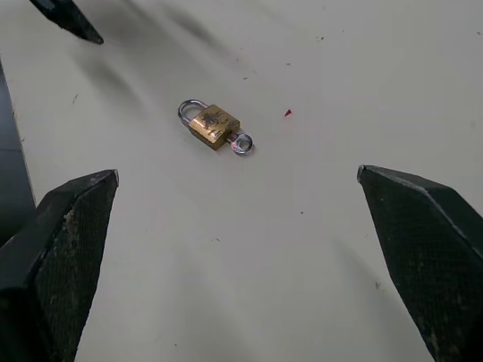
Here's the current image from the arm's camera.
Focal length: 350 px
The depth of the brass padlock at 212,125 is 21.4cm.
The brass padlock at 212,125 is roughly 2.5cm across.
